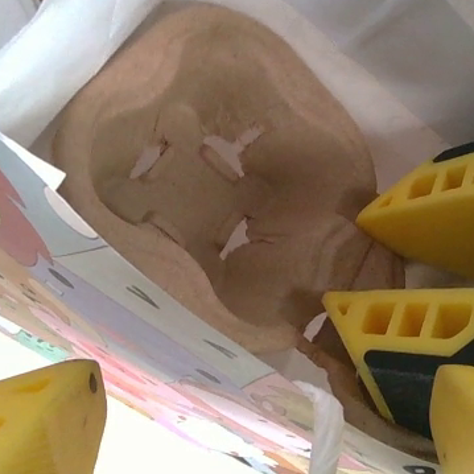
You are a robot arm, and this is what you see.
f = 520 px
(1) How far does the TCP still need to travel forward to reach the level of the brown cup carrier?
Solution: Roughly 11.2 cm.
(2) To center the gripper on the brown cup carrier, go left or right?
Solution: Left.
